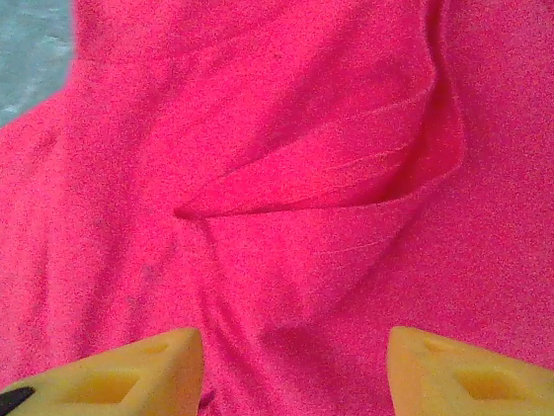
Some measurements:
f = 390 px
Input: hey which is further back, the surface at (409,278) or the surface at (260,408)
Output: the surface at (260,408)
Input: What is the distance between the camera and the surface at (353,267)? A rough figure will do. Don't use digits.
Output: one hundred fifty-seven millimetres
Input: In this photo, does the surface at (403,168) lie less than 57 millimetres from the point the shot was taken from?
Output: nope
